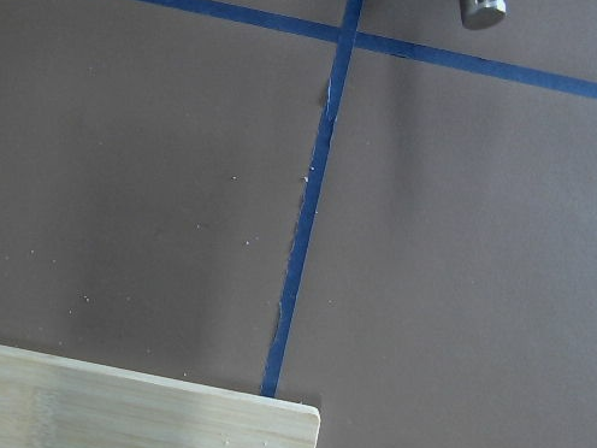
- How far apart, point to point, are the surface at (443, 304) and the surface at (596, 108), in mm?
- 162 mm
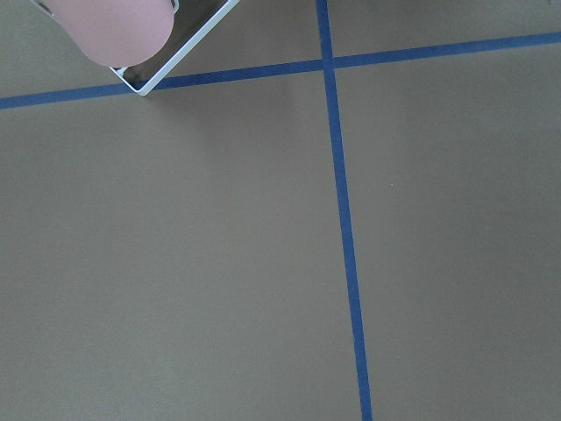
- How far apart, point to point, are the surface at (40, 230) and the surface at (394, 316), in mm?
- 336 mm
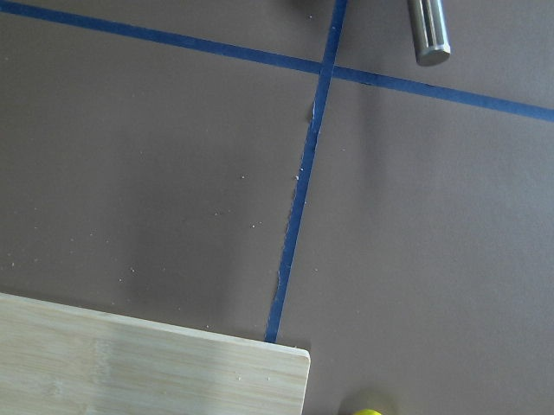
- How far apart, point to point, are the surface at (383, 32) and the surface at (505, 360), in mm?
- 304 mm
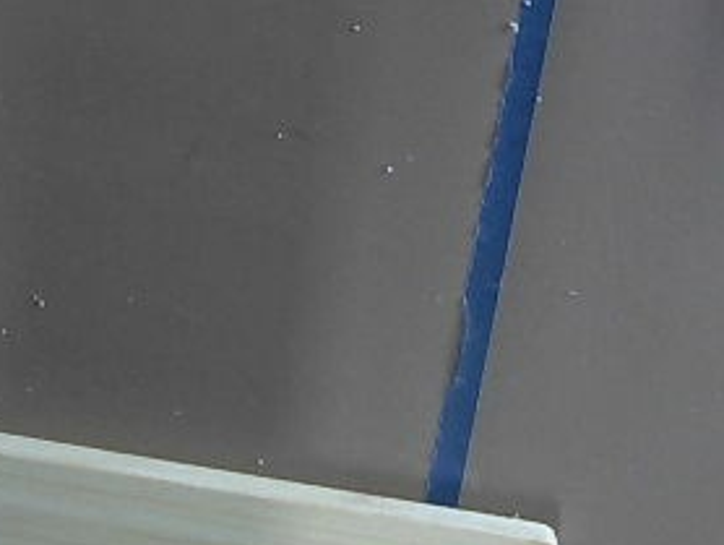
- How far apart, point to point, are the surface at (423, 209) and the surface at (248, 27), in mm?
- 76 mm
